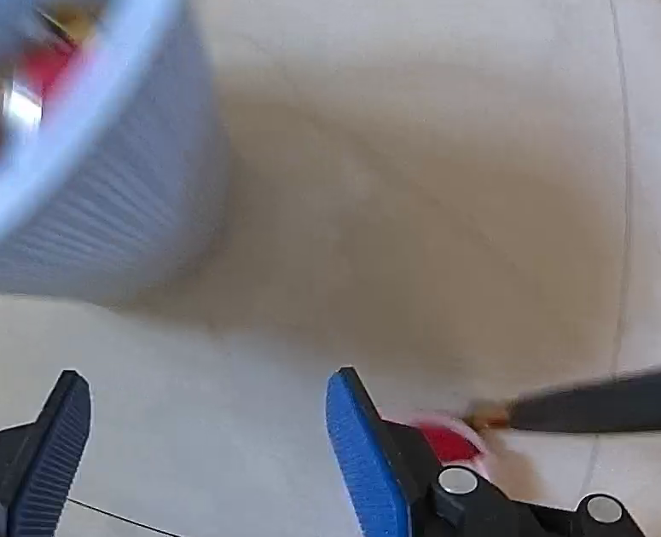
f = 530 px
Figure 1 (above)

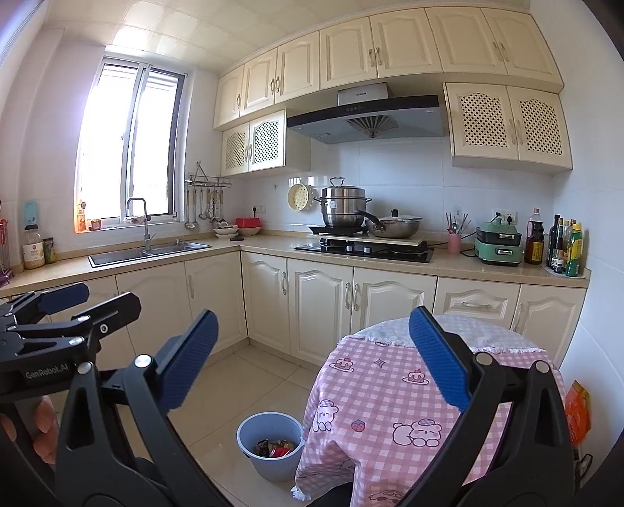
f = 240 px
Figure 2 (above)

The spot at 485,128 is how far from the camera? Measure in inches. 36.2 inches
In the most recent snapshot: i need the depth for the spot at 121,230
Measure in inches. 51.5 inches
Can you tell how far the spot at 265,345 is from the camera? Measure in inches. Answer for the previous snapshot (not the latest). 14.2 inches
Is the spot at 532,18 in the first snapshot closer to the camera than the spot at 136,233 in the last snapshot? yes
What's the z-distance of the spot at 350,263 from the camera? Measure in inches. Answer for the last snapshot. 45.7 inches
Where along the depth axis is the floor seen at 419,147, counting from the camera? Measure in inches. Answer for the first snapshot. 15.2 inches
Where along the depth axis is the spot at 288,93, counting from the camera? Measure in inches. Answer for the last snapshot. 55.7 inches
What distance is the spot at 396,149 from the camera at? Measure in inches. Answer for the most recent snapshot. 59.3 inches
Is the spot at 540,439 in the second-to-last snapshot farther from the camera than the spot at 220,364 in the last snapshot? no
